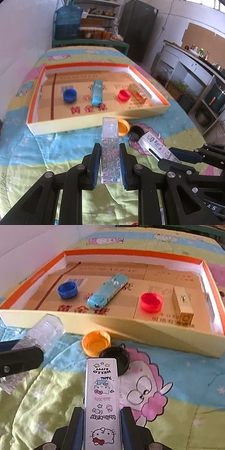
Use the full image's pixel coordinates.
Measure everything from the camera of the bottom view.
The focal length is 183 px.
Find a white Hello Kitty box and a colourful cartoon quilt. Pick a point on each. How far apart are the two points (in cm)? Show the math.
White Hello Kitty box: pixel (103, 410), depth: about 12.1 cm
Colourful cartoon quilt: pixel (210, 404), depth: about 14.9 cm
Offset across the image: about 10.1 cm
Depth offset = 14.9 - 12.1 = 2.8 cm
Distance = sqrt(offset across the image^2 + depth offset^2) = sqrt(10.1^2 + 2.8^2) = 10.5 cm
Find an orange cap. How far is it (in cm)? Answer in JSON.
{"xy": [96, 343], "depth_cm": 19.9}
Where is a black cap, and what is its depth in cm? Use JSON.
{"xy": [123, 361], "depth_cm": 17.7}
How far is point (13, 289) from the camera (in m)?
0.327
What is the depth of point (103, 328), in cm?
19.7
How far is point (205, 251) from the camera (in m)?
0.406
